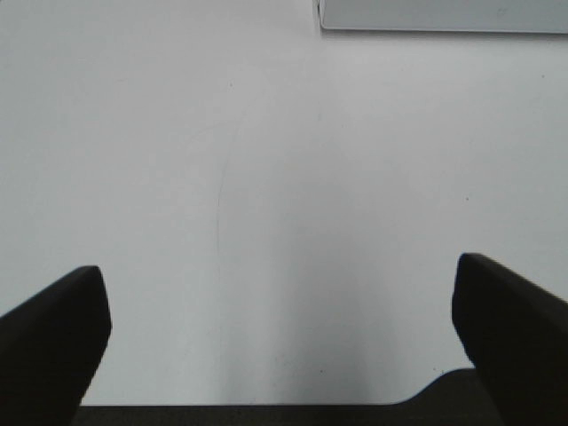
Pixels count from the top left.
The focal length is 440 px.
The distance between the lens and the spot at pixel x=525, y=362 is 0.092 m.
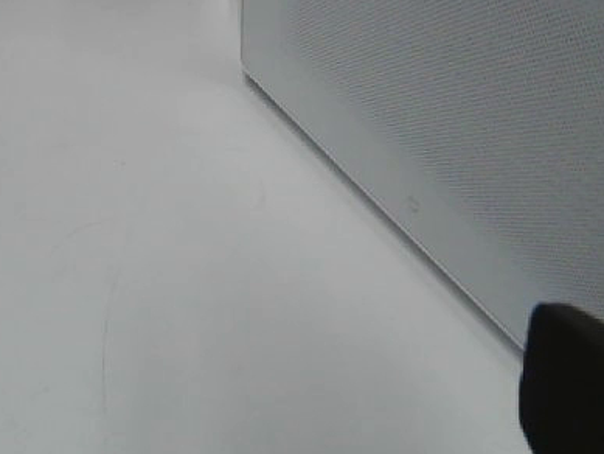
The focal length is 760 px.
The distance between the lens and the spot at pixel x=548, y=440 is 0.121 m.
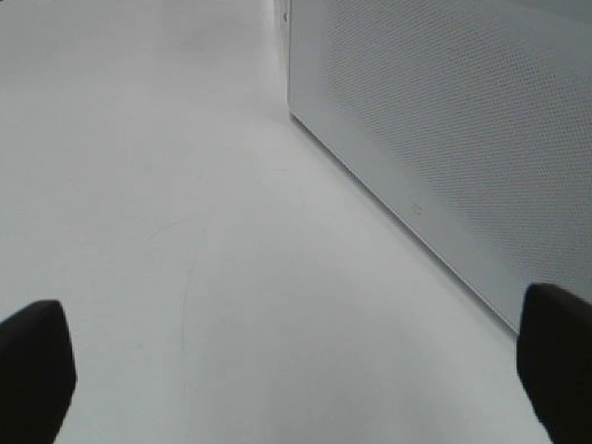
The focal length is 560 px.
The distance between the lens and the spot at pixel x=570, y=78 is 0.277 m.
